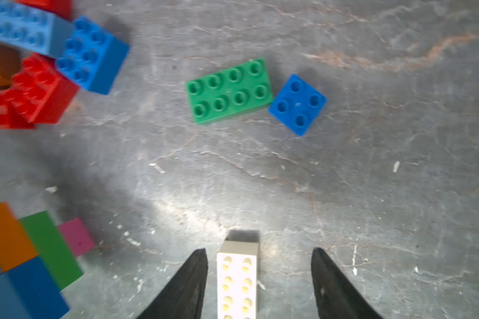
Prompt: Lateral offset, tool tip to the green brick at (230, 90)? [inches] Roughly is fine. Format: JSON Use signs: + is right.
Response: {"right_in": -1}

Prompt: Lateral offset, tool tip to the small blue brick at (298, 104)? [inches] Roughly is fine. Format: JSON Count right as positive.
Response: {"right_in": 1}

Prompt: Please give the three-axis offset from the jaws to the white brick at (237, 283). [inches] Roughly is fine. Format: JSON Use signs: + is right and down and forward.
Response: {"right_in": -1, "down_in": 3, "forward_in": 1}

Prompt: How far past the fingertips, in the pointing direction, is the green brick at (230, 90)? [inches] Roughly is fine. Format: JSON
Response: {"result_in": 3}

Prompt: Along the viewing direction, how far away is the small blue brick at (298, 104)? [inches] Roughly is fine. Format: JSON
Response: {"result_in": 5}

